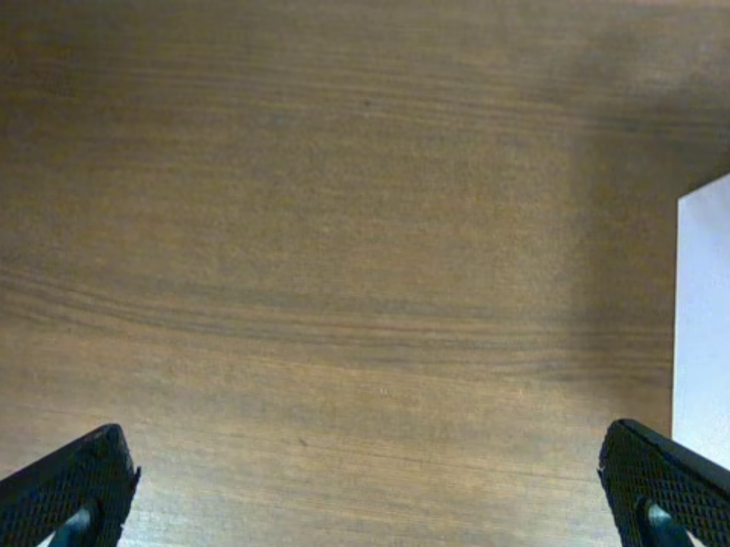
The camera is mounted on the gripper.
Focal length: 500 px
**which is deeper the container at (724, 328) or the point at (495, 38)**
The point at (495, 38)

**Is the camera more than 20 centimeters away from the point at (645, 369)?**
Yes

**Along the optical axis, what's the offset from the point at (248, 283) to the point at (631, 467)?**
Roughly -26.8 centimeters

